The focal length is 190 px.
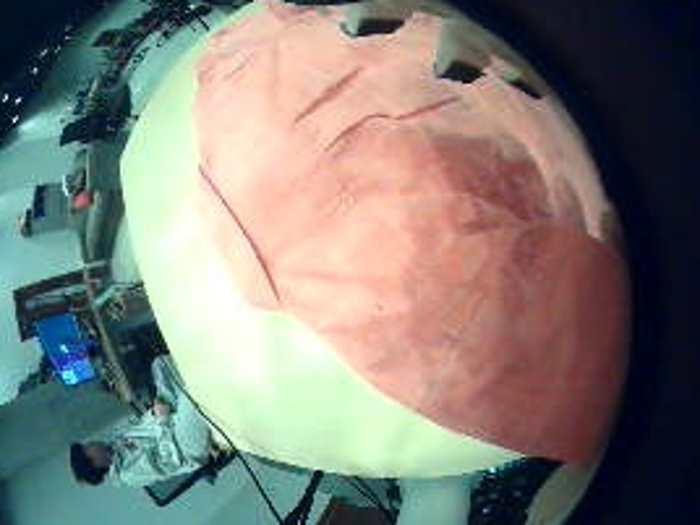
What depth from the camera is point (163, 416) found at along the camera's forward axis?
463mm

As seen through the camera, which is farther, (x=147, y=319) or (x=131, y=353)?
(x=131, y=353)

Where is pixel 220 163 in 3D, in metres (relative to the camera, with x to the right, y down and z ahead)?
(-0.117, -0.108, 0.162)

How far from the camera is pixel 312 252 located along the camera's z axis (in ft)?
0.494

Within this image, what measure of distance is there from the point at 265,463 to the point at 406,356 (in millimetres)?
2226

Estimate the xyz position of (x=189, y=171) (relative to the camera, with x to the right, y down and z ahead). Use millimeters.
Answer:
(-189, -134, 191)

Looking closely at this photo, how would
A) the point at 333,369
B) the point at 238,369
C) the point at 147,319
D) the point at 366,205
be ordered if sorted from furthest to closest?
the point at 147,319, the point at 238,369, the point at 333,369, the point at 366,205

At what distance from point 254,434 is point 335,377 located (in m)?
0.210

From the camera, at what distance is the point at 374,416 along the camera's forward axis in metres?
0.156

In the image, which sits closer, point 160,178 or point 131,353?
point 160,178

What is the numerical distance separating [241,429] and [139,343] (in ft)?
6.807

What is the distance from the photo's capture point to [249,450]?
211 millimetres

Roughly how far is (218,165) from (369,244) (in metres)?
0.166

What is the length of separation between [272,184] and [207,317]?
0.191 meters

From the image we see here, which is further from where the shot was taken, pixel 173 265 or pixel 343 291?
pixel 173 265

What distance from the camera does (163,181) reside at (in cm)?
20.8

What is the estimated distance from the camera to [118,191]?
1.696 metres

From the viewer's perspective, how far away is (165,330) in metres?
0.242

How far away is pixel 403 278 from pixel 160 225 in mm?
341

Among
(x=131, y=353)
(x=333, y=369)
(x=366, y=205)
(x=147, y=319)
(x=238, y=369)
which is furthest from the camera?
(x=131, y=353)

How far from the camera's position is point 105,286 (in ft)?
5.921

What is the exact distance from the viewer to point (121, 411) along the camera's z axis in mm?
673

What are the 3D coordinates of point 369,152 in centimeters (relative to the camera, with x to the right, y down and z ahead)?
(1.7, -7.3, 13.0)
